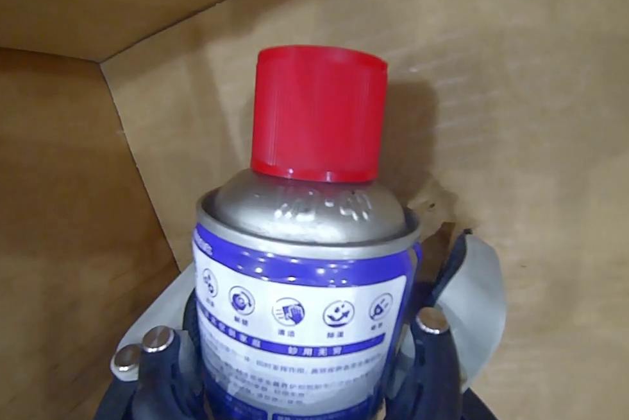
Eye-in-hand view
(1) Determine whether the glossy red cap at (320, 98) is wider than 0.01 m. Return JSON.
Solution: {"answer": true}
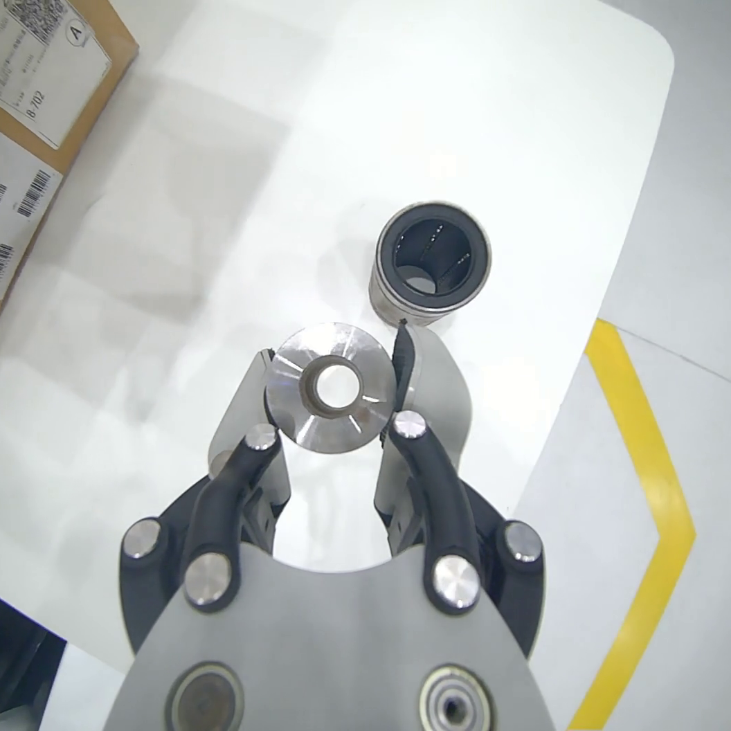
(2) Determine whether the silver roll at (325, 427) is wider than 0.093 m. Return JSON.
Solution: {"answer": false}
